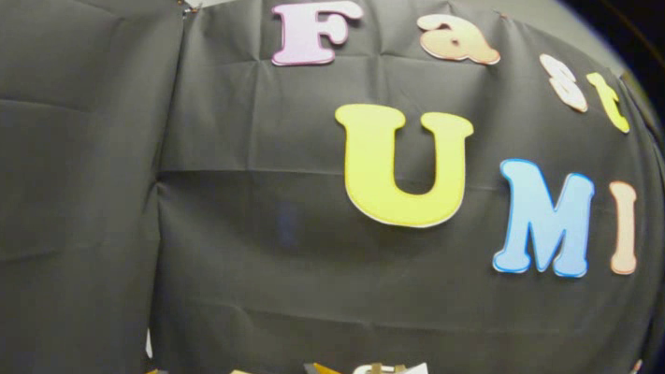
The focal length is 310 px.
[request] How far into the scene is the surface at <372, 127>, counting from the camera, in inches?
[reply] Its depth is about 29.4in.
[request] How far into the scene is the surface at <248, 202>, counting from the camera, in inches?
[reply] Its depth is about 29.7in.
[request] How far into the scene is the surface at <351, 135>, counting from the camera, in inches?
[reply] Its depth is about 29.5in.
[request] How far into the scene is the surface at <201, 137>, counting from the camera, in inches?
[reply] Its depth is about 32.3in.
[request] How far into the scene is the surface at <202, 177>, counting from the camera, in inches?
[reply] Its depth is about 31.1in.
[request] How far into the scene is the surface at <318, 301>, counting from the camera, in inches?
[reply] Its depth is about 27.0in.
